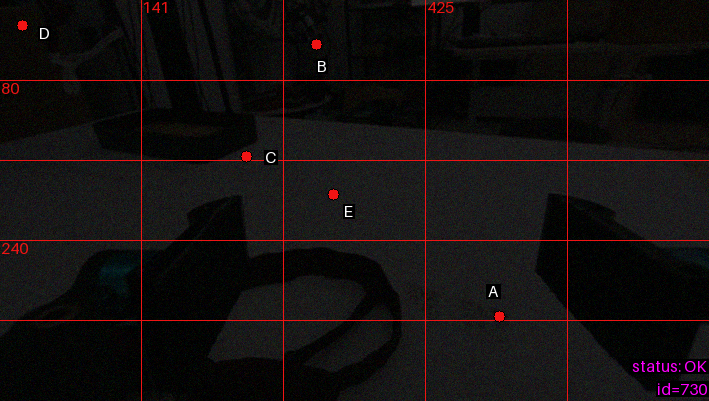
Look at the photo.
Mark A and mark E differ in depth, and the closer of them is mark A.
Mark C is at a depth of 0.401 meters.
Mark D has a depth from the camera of 1.521 meters.
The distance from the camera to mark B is 3.440 meters.
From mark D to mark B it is 2.310 meters.
